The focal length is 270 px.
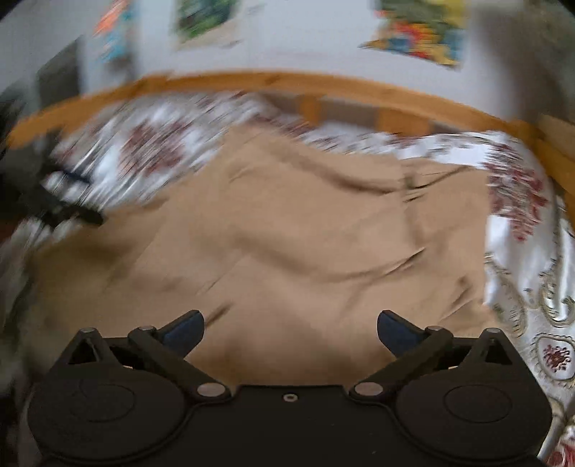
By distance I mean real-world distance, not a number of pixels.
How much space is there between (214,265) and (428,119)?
1.719 feet

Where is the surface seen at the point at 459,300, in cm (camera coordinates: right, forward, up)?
(16.4, 22.3, -5.1)

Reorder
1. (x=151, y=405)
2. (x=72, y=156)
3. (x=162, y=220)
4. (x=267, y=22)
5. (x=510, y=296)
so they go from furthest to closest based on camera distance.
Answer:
1. (x=267, y=22)
2. (x=72, y=156)
3. (x=162, y=220)
4. (x=510, y=296)
5. (x=151, y=405)

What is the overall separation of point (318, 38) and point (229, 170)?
470 mm

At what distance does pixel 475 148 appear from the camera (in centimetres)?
37.0

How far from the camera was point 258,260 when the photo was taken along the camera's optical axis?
320 millimetres

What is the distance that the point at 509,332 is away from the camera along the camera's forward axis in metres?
0.186

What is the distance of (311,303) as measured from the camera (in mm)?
269

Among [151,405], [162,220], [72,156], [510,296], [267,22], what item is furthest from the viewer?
[267,22]

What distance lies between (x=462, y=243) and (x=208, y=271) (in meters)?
0.303

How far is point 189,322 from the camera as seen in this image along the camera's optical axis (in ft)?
0.376

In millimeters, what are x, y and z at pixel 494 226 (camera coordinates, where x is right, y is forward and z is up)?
(272, 285, 30)

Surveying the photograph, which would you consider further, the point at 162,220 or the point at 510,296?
the point at 162,220

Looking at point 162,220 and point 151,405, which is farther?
point 162,220

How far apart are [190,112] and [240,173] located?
334mm

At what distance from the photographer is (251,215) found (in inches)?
12.98

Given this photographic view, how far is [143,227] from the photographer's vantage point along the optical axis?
0.349 meters

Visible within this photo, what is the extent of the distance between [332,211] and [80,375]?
34.3cm

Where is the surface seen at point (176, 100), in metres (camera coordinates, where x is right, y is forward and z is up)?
(-0.286, 0.546, 0.365)

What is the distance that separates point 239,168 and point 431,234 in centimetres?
27.3

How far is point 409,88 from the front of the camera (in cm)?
47.1

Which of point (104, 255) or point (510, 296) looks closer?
point (510, 296)

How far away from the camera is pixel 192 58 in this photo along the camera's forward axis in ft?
2.113
